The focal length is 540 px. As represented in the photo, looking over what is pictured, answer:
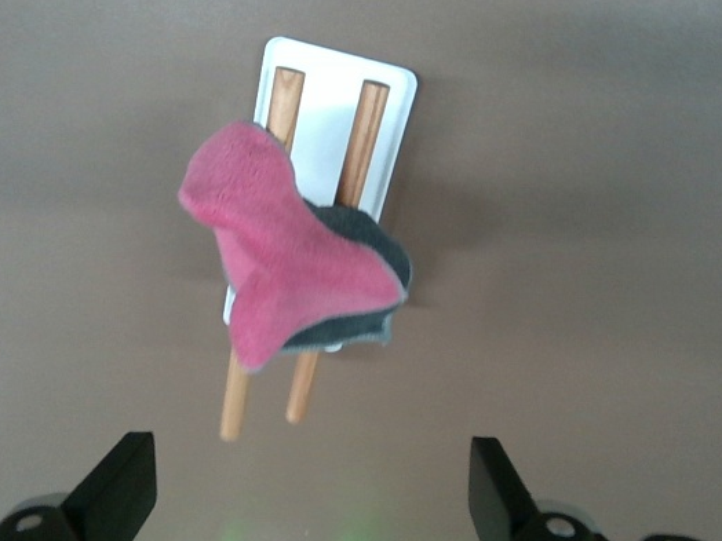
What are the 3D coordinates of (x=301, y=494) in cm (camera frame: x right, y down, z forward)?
(-6.4, 23.8, 56.6)

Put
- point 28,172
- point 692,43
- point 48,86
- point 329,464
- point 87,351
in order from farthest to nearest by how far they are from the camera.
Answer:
point 329,464
point 87,351
point 28,172
point 48,86
point 692,43

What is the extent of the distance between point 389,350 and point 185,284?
0.611 ft

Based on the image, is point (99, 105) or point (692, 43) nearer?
point (692, 43)

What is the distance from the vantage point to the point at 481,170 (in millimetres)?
395

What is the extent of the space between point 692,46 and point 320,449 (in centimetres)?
45.4

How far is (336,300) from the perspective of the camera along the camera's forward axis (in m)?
0.27

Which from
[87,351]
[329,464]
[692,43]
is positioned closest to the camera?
[692,43]

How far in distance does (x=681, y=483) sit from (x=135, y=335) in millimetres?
541

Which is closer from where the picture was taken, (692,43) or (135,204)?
(692,43)

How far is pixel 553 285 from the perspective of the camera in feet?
1.43

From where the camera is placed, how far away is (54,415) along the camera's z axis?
0.53 metres

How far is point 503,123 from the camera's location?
37.9cm

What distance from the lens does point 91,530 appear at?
115 mm

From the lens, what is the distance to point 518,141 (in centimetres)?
38.4

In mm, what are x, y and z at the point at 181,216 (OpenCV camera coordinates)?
(-145, -43, 426)

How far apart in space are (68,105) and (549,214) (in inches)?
14.57

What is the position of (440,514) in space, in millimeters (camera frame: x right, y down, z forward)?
(83, 257, 565)

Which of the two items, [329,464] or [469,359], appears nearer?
[469,359]

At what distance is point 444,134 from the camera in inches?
15.15

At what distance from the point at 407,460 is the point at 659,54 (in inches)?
16.01

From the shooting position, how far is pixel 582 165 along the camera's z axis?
390 mm

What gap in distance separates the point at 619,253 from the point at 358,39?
0.26 metres
